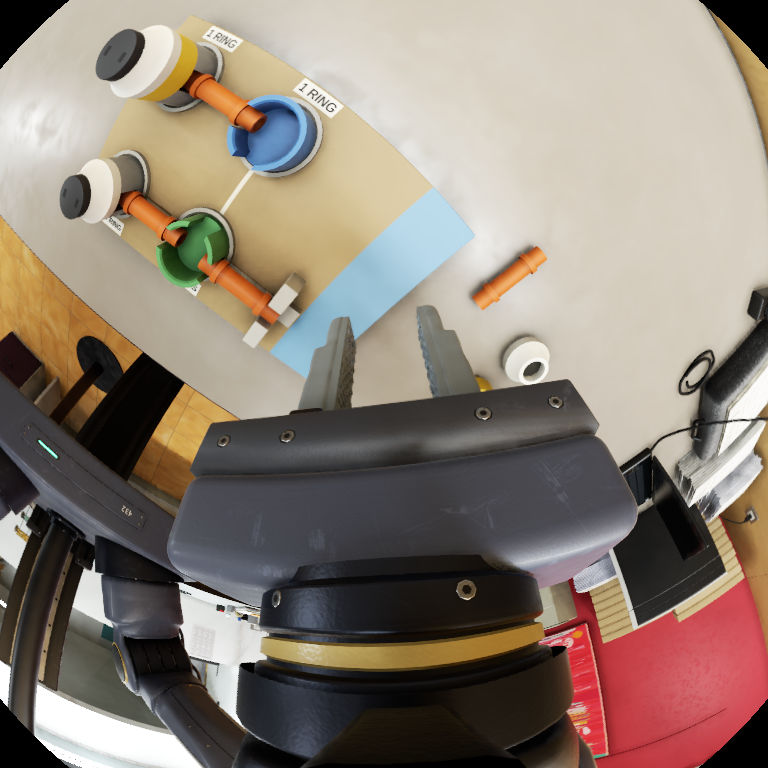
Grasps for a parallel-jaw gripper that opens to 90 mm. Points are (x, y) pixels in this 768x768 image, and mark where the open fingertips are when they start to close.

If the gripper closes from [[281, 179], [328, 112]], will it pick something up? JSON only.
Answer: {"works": false, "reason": "off_balance"}

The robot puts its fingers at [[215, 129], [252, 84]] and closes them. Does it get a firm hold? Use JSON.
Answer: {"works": true}

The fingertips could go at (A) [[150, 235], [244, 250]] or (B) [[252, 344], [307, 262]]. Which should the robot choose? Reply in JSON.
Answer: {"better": "A", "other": "off_balance"}

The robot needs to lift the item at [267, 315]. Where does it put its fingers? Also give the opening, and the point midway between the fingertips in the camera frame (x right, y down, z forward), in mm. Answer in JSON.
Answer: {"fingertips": [[146, 245], [181, 183]], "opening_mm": 62, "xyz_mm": [-169, -128, 158]}

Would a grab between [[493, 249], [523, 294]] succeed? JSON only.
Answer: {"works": true}

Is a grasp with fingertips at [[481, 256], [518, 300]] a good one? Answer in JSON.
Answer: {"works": true}

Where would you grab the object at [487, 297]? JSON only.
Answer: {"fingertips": [[495, 259], [517, 289]]}

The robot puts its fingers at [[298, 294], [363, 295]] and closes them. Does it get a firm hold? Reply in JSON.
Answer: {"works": false, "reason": "finger_hits_object"}

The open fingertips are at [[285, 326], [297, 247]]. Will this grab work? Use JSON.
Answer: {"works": false, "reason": "blocked"}

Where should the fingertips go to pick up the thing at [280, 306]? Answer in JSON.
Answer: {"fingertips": [[257, 275], [324, 300]]}

